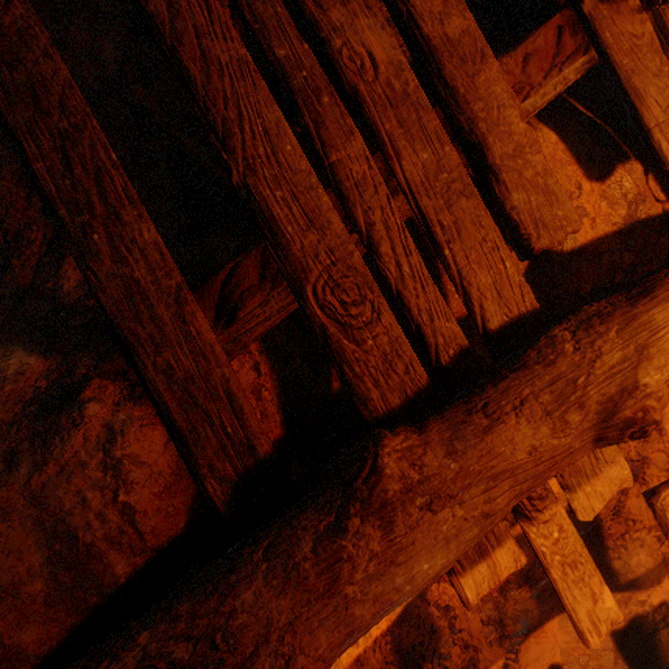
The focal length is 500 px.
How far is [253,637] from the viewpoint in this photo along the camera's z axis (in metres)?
1.14

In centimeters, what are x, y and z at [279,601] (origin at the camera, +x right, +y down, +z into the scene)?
(-14, 63, 118)

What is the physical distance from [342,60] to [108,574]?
1.71 metres

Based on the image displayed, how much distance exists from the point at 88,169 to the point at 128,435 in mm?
770

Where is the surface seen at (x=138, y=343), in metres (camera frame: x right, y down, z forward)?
(-0.56, 0.03, 1.35)

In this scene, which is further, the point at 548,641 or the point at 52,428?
the point at 548,641

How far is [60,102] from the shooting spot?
4.38 ft

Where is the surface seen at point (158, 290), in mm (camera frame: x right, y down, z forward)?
(-514, -126, 1382)

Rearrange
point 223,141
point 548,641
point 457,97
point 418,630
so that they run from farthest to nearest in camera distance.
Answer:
point 548,641
point 418,630
point 457,97
point 223,141

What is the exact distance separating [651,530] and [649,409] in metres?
1.22

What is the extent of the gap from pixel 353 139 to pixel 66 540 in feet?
4.76

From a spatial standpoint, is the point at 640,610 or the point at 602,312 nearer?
the point at 602,312

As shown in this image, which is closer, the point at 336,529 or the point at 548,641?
the point at 336,529

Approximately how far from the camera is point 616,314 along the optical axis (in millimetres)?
1604

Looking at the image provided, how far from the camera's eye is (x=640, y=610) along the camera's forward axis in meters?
2.50

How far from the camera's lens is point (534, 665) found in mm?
2387

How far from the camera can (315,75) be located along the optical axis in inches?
63.8

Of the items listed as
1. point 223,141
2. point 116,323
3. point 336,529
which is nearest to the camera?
point 336,529

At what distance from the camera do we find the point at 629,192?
2282mm

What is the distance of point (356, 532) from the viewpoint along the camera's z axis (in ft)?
4.11

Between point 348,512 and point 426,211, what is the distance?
0.99m

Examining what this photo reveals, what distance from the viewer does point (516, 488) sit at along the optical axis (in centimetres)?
143

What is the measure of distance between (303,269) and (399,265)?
1.08 ft
